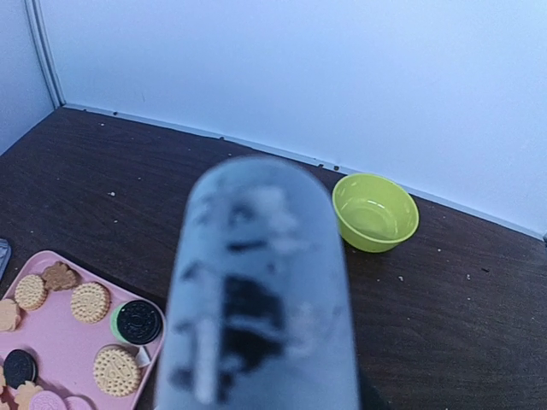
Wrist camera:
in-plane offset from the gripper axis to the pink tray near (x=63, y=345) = left 9.1 in, then down 5.6 in
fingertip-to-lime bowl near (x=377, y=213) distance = 12.6 in
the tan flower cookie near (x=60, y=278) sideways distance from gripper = left 10.1 in
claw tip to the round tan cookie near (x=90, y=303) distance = 10.5 in
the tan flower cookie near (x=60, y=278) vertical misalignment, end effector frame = down 3.9 in
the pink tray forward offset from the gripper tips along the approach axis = 3.2 in
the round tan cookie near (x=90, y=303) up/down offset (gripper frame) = down 4.5 in
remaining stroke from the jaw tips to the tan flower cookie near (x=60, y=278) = 5.7 in
